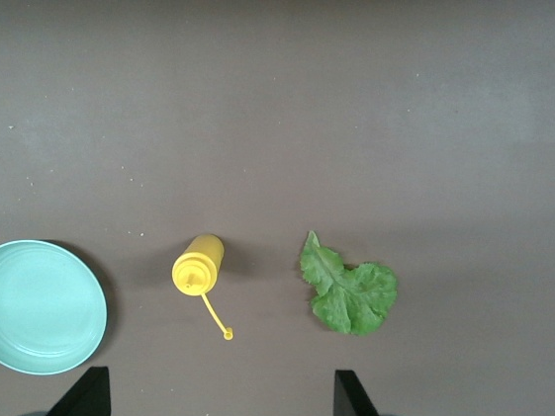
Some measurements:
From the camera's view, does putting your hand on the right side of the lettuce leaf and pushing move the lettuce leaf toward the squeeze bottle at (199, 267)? yes
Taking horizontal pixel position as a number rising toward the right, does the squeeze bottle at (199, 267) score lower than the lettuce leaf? yes
